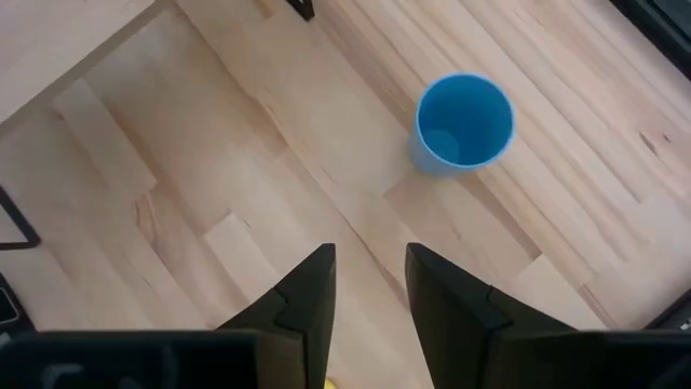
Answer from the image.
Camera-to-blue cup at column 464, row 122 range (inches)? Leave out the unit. 13.7
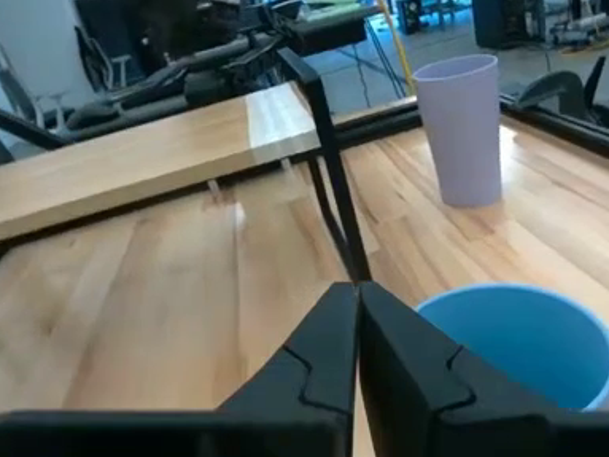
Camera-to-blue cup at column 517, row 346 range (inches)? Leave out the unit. 8.6
